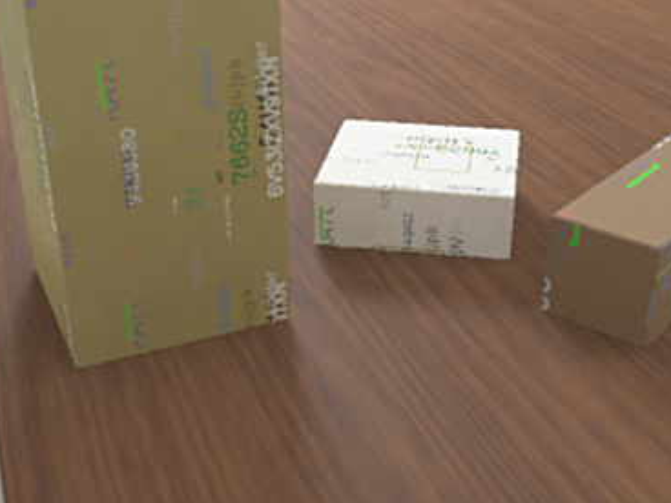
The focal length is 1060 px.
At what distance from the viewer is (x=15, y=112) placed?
0.37 metres

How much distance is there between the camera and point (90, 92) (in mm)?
317

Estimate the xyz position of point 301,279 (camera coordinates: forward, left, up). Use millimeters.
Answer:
(409, 13, -11)

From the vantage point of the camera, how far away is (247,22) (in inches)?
12.88

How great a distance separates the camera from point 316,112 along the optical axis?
0.57 metres

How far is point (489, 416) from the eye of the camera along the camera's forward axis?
1.084 ft

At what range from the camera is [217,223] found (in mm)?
353

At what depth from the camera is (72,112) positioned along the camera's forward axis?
0.32 metres

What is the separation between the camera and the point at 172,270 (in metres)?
0.35

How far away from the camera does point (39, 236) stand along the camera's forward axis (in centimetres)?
38.2
